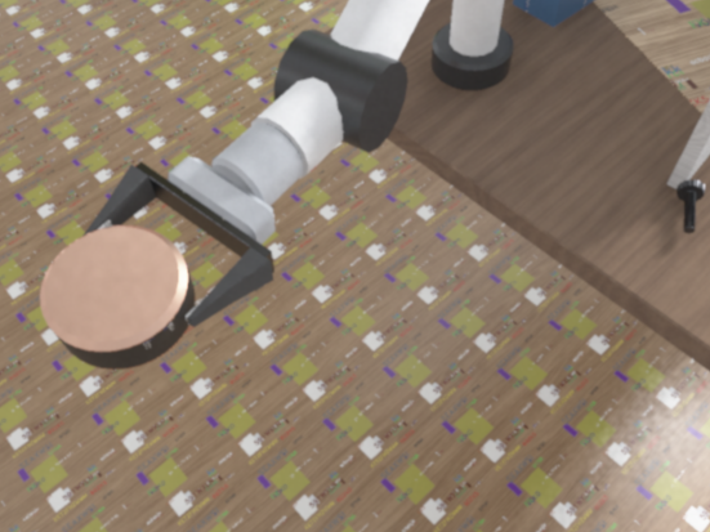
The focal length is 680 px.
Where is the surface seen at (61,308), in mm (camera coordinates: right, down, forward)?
(-167, 24, 387)

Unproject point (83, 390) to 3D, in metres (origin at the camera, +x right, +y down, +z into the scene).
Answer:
(-0.596, 0.274, 1.488)

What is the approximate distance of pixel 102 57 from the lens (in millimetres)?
2147

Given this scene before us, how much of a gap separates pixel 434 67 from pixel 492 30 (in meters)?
0.076

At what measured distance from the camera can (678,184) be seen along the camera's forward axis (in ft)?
2.165

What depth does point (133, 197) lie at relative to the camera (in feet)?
1.455

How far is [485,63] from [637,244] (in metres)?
0.251

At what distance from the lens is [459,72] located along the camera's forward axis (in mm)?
741

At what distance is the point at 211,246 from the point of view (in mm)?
1704

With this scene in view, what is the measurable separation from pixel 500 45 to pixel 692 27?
0.246m

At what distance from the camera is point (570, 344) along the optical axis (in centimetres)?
151.1

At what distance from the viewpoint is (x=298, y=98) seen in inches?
18.29

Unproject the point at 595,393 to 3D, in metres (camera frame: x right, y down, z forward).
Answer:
(0.509, 0.270, 1.443)

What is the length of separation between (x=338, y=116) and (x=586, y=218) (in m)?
0.300

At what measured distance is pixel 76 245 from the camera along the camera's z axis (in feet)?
1.342

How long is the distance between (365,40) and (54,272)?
0.259 meters

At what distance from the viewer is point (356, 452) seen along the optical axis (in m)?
1.386
